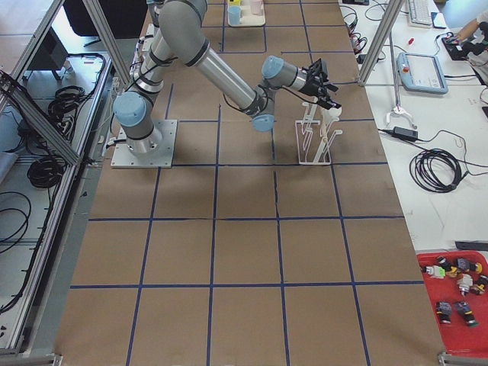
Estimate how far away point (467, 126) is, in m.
1.364
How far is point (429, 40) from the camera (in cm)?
170.0
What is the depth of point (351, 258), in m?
0.982
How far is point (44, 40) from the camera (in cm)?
163.3
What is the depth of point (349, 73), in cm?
144.5
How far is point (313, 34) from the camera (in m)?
1.618
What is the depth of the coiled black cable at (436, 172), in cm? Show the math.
True size ≈ 20.4 cm
Endpoints: (421, 153), (451, 190)
Apparent size = √((451 − 421)² + (190 − 153)²) = 48 px
Focal length ≈ 280 px
Depth = focal length × true size ÷ apparent size = 280 × 20.4 ÷ 48 = 119.0 cm
